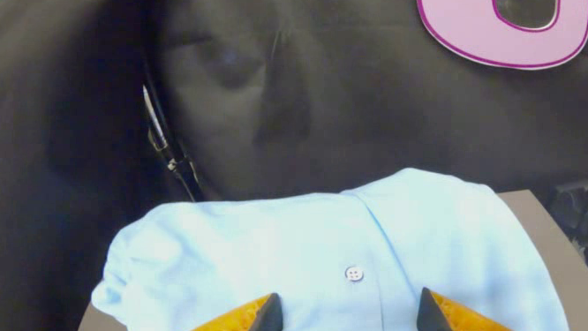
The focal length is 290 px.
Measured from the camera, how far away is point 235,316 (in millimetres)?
115

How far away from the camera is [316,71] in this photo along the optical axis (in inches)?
13.78

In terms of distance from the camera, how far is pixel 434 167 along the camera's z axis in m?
0.405

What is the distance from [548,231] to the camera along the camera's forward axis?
145 millimetres

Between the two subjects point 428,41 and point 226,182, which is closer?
point 428,41

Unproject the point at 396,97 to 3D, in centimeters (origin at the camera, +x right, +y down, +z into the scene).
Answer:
(13.1, -10.5, 35.5)

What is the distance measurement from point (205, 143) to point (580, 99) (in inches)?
22.07

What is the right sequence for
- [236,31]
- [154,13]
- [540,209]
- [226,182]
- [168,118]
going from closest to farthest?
[540,209] → [154,13] → [236,31] → [168,118] → [226,182]

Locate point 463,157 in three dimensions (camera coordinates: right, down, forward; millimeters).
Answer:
(252, -18, 384)

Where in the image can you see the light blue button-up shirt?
[352,276]

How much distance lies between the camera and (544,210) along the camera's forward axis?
164mm

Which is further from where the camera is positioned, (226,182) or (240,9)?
(226,182)

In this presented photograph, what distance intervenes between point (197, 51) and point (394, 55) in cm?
23.6

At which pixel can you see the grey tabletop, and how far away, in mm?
(564, 259), 121 mm

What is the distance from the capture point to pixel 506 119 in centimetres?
32.9

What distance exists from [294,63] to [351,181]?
224 mm

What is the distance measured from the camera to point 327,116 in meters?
0.389

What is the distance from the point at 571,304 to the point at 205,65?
419 mm

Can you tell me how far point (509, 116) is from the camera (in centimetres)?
32.5
